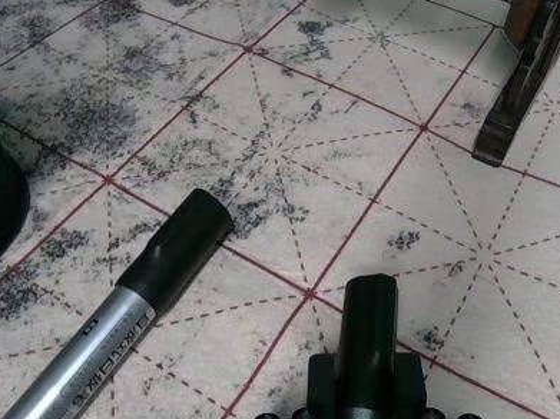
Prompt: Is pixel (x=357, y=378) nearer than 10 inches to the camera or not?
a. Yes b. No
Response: a

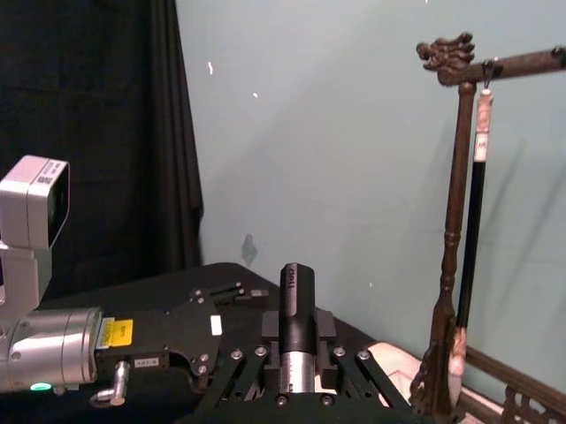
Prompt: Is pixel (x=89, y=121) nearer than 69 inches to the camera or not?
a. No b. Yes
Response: b

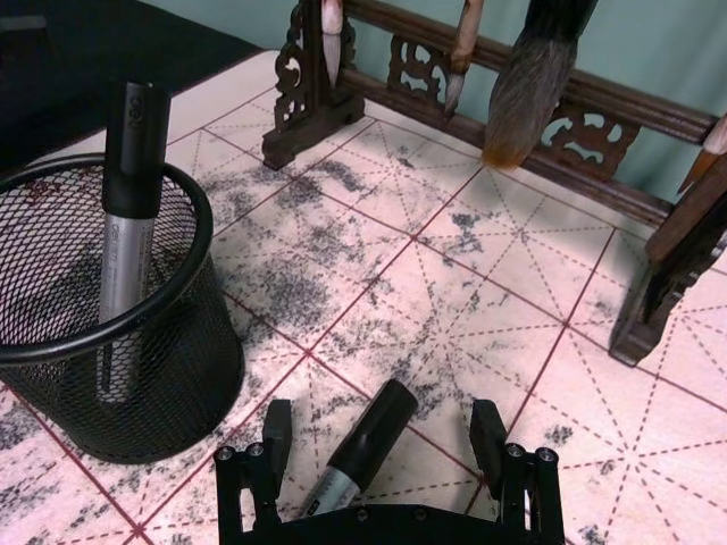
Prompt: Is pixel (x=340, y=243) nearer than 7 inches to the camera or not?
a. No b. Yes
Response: a

